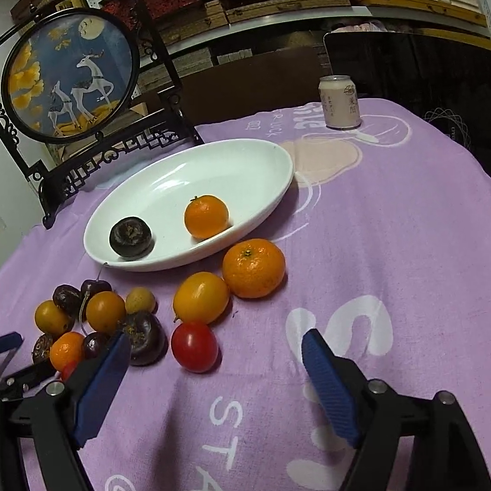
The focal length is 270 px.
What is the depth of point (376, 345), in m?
0.13
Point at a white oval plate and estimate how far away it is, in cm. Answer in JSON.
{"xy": [248, 173], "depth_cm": 32.2}
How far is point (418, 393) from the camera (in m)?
0.10
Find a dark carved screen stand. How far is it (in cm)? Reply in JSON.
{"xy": [165, 127], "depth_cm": 51.5}
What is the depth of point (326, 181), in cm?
26.8
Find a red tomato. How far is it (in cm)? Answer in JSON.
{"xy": [194, 343], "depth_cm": 15.4}
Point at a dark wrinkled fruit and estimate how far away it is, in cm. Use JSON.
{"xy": [131, 236], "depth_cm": 25.4}
